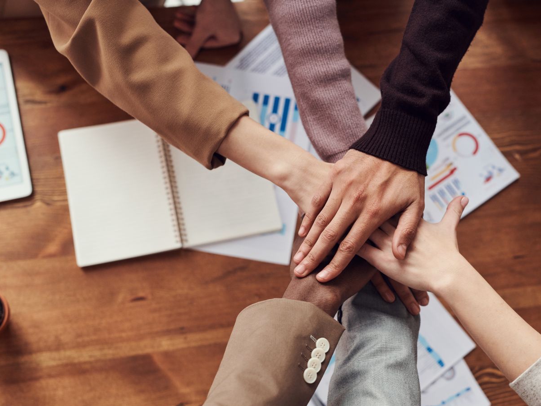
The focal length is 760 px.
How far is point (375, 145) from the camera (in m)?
0.892
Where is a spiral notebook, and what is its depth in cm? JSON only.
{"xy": [154, 196], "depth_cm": 101.6}
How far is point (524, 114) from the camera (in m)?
1.077
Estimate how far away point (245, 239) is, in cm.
102.4
